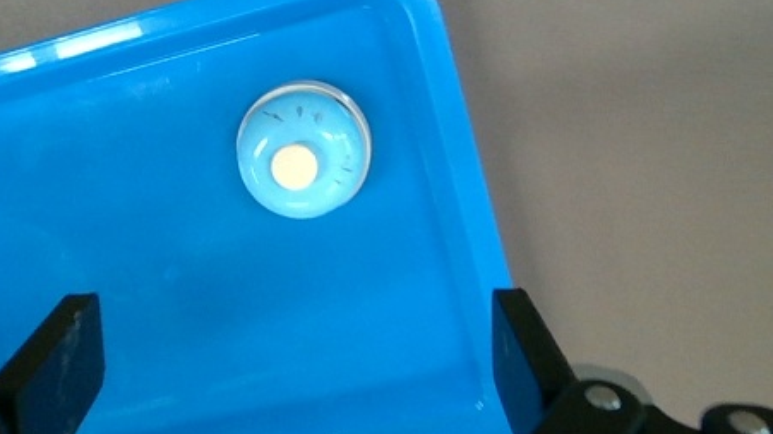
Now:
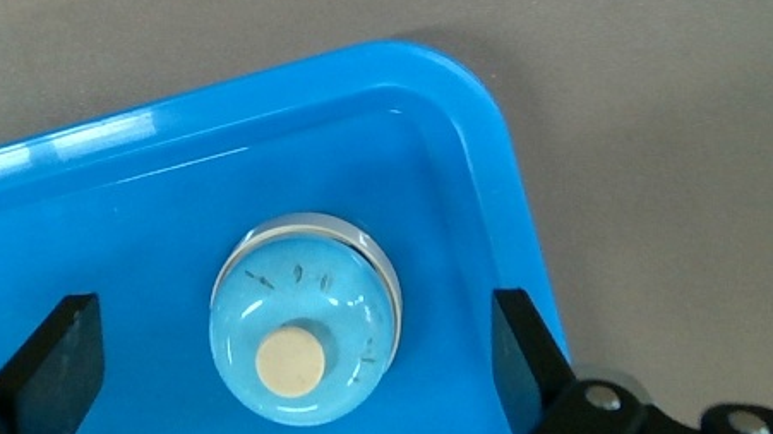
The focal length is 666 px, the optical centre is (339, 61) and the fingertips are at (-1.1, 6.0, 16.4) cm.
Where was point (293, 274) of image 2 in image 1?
[296, 112]
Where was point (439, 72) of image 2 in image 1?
out of view
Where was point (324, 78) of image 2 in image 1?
out of view
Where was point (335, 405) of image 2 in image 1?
[323, 200]
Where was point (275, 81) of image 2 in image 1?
out of view
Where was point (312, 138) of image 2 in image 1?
[309, 27]
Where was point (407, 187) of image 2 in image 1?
[375, 62]
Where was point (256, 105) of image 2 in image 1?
out of view
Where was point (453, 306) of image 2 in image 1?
[407, 145]
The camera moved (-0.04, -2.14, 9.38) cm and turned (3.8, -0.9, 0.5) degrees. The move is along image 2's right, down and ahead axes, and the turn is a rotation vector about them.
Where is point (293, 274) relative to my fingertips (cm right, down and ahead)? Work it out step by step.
In image 1: (296, 112)
Lens distortion: small
Without the rotation = (296, 112) rotated by (-3.8, 0.9, -0.5) degrees = (307, 157)
Parallax in y = 157 − 274 = -117 px
Pixels from centre = 157 − 61 = 96 px
Depth = (focal length × move down − pixels from centre × move ahead) ÷ parallax = (666 × (-2.14) − 96 × 9.38) ÷ (-117) = (-1425.24 − 900.48) ÷ (-117) = -2325.72 ÷ (-117) = 19.9 cm
Right of the camera = (x − centre x) × depth ÷ focal length = (293 − 339) × 19.9 ÷ 666 = -1.4 cm
Down from the camera = (y − centre y) × depth ÷ focal length = (274 − 61) × 19.9 ÷ 666 = 6.4 cm
From the fingertips = (right, down, depth) − fingertips = (-1.4, 6.4, 19.9) − (-1.1, 6.0, 16.4) = (-0.3, 0.4, 3.5) cm
Would closing now pinch that exact spot? no
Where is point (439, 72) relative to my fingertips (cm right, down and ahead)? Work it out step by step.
In image 1: out of view, so can't triangulate
Estimated depth ≈ 19.4 cm
Right of the camera = (x − centre x) × depth ÷ focal length = (439 − 339) × 19.4 ÷ 666 = 2.9 cm
Down from the camera = (y − centre y) × depth ÷ focal length = (72 − 61) × 19.4 ÷ 666 = 0.3 cm
From the fingertips = (right, down, depth) − fingertips = (2.9, 0.3, 19.4) − (-1.1, 6.0, 16.4) = (4.0, -5.7, 3.0) cm
Would closing now pinch that exact spot? no
